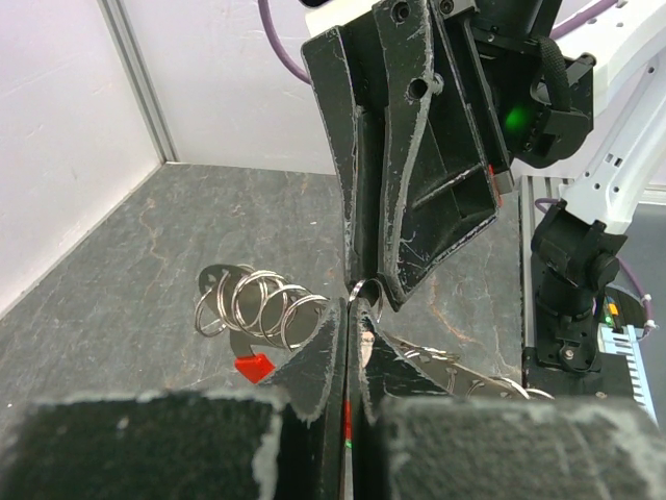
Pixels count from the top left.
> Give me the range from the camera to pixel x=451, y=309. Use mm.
~584 millimeters
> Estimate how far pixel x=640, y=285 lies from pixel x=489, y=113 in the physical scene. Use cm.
~53.0 centimeters
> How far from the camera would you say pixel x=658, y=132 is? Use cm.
~40.7 centimeters
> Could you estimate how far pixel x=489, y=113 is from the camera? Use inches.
~7.4 inches
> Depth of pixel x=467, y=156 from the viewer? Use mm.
~184 millimeters
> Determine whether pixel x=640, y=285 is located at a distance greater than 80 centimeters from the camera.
no
